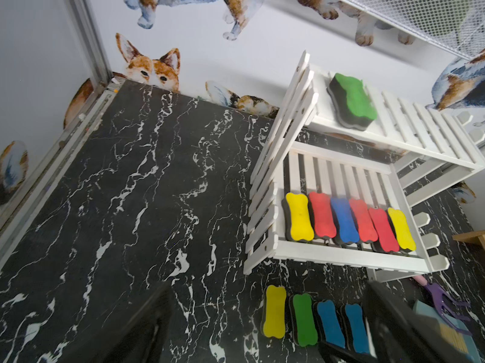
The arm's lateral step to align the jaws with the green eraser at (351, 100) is 9.0 centimeters right.
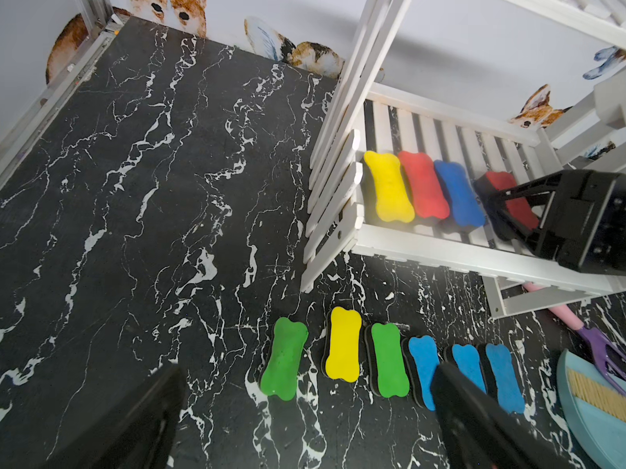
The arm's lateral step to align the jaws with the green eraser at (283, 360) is 2.7 centimeters left.
